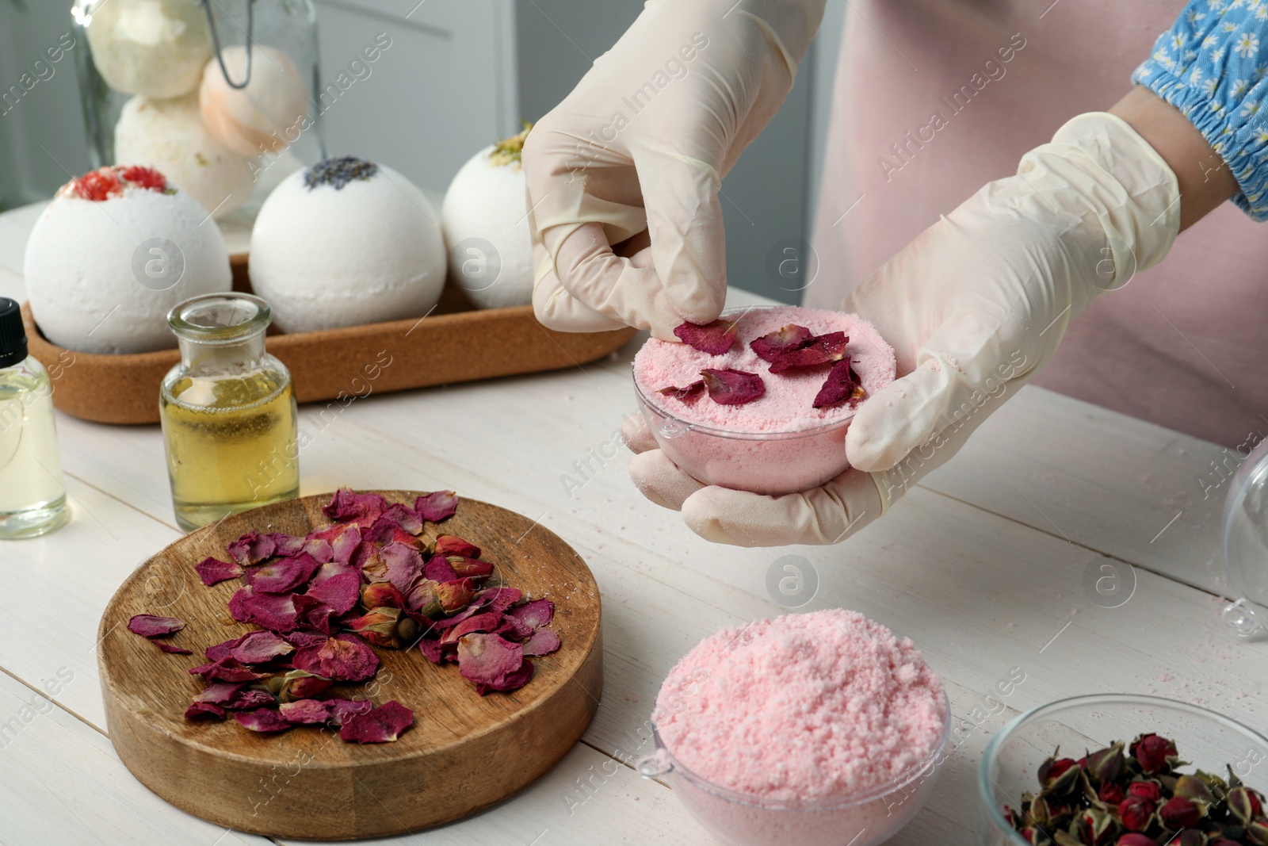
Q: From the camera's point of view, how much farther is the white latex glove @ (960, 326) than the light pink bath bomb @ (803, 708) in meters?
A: 0.093 m
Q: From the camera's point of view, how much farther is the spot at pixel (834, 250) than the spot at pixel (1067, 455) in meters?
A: 0.148 m
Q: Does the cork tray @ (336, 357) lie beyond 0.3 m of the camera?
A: yes
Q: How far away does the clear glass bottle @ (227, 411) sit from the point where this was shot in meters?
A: 0.588 m
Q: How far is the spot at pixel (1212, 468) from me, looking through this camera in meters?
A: 0.645 m
